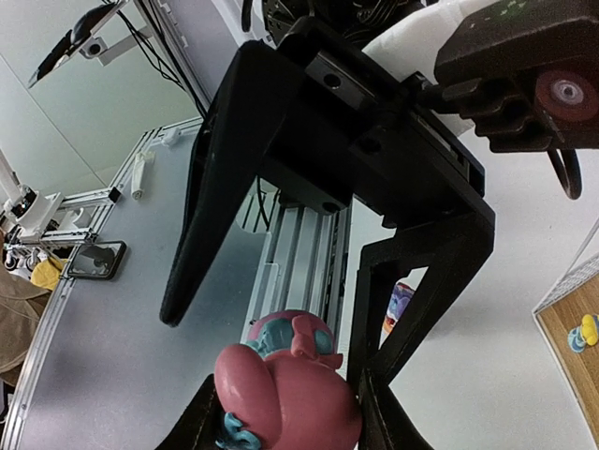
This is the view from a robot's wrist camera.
closest between pixel 476,368 and pixel 293,235: pixel 476,368
3D distance between pixel 476,368 and pixel 190,432 (centimetres): 31
pixel 206,205 distance to camera (centimetres): 8
farther item, pixel 190,432 vs pixel 249,273: pixel 249,273
